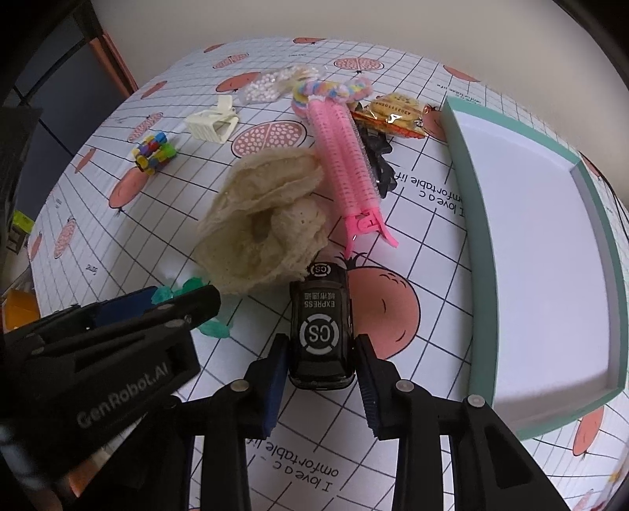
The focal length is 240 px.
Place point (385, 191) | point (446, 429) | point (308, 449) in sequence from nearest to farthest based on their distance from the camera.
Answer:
point (446, 429) < point (308, 449) < point (385, 191)

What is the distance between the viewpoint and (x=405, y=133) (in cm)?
13.9

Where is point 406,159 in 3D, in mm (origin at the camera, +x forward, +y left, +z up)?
(177, -74, 99)

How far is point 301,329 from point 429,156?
0.594 feet

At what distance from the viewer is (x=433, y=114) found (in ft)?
0.649

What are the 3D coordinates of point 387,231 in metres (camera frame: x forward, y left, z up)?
(0.132, -0.039, 0.026)

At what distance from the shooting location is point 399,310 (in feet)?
0.462

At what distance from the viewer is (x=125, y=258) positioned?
0.568 feet

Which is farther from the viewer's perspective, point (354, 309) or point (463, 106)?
point (463, 106)

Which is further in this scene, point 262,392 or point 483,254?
point 483,254

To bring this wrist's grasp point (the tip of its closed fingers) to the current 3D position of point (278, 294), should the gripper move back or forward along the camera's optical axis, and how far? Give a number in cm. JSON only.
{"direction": "forward", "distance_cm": 2.1}

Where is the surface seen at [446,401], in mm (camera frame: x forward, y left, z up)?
(71, -46, -45)

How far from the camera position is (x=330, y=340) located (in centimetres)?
10.4

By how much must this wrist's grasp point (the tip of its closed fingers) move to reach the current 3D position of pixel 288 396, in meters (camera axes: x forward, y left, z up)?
(0.001, 0.019, -0.034)

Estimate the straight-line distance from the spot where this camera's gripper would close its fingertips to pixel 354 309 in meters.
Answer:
0.030

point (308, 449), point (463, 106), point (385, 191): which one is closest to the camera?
point (308, 449)

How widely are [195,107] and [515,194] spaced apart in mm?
395

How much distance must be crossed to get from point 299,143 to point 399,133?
0.091m

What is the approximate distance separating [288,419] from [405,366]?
7.7 centimetres

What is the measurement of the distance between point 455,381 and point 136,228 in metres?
0.291

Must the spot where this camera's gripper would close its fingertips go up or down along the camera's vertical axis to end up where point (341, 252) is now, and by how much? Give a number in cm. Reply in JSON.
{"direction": "up", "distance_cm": 5.2}

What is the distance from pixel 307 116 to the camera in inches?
5.17

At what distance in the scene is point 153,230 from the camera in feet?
0.583

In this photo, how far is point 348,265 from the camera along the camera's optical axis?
0.152 m

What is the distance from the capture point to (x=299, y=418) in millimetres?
126

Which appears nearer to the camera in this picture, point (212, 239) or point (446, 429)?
point (446, 429)

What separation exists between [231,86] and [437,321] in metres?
0.380
